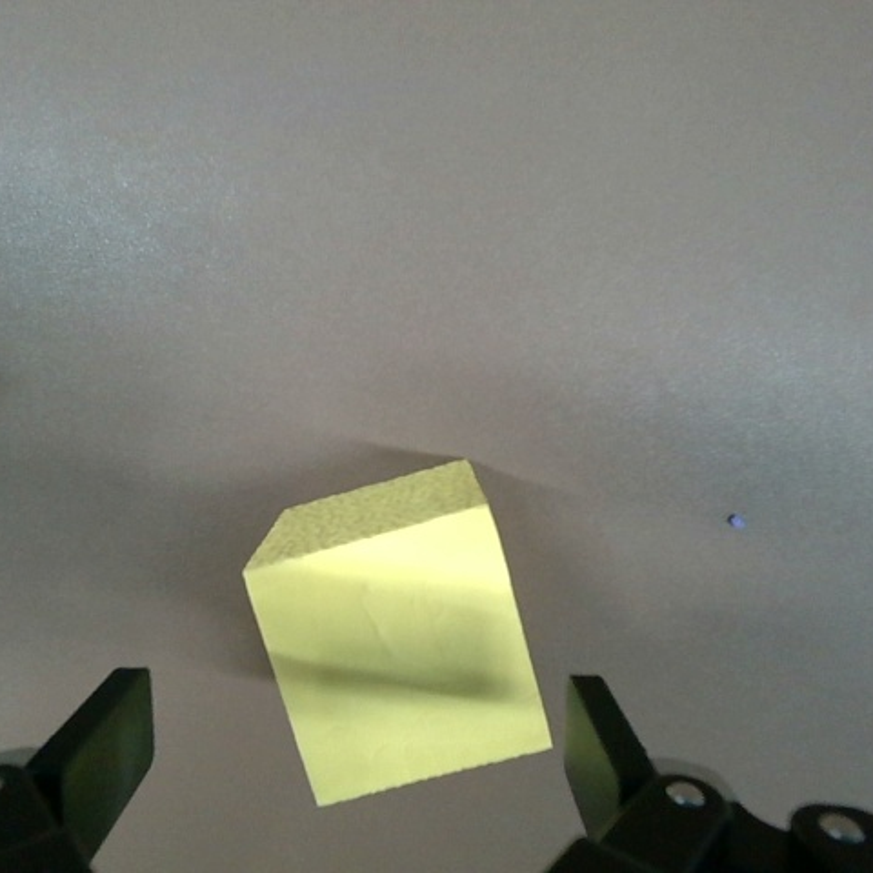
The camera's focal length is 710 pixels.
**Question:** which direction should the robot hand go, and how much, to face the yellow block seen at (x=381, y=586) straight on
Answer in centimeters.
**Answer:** 0.5 cm to the right and 2.9 cm up to line up with the yellow block seen at (x=381, y=586).

